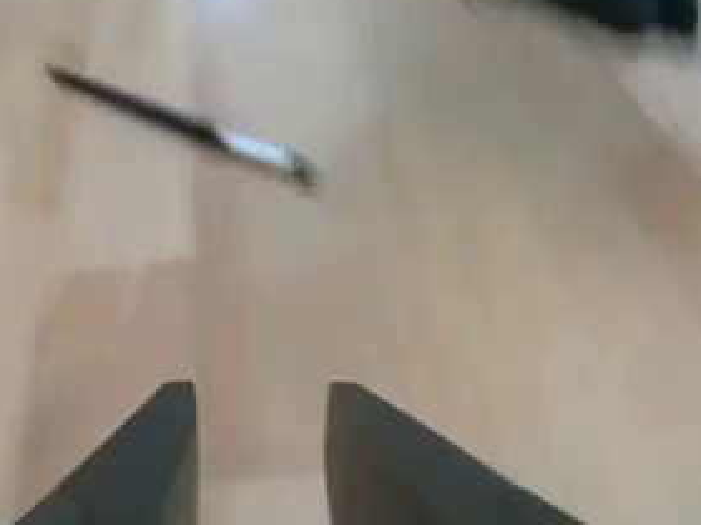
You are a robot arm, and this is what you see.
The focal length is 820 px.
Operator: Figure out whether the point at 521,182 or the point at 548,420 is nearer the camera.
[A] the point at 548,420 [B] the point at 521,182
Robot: A
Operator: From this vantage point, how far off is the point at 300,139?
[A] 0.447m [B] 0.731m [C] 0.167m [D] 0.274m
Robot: D
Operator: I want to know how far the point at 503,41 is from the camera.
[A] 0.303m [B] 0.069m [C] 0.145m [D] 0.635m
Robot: A
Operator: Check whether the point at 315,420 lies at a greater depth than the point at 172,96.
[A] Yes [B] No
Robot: B
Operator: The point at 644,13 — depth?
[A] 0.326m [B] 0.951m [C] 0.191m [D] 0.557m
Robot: C
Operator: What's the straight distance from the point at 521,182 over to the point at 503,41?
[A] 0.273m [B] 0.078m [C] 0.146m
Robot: B
